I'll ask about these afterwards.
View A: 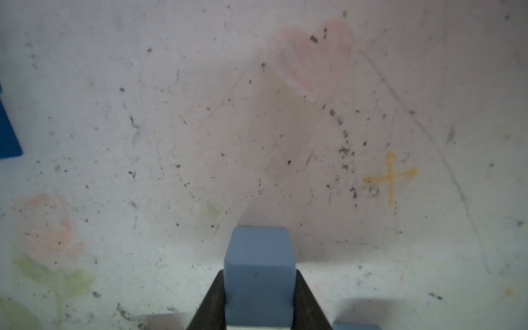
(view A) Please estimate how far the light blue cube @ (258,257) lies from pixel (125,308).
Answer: ~11.0 cm.
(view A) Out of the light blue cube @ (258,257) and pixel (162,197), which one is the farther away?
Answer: Pixel (162,197).
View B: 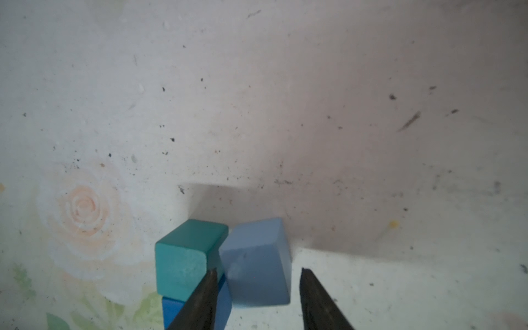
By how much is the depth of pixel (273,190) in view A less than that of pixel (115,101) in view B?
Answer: 2.3 cm.
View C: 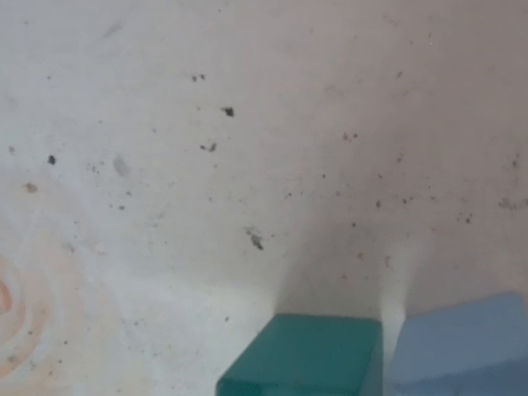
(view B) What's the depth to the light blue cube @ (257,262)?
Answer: ~8.7 cm.
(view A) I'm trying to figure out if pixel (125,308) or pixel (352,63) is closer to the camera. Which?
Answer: Pixel (352,63).
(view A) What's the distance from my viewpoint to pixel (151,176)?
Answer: ~10.1 cm.
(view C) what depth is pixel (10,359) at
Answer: ~16.7 cm.
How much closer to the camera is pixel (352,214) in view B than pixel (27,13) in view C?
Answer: 3.9 cm.
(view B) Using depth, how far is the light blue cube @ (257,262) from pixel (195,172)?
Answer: ~6.5 cm.
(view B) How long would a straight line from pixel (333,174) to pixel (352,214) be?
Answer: ~2.4 cm.
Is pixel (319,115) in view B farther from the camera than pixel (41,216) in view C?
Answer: No.
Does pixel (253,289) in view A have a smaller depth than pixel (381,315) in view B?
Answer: Yes.
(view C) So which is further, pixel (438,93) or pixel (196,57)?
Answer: Pixel (196,57).
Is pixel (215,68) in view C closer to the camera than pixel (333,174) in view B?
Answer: No.
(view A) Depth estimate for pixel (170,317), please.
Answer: ~12.2 cm.
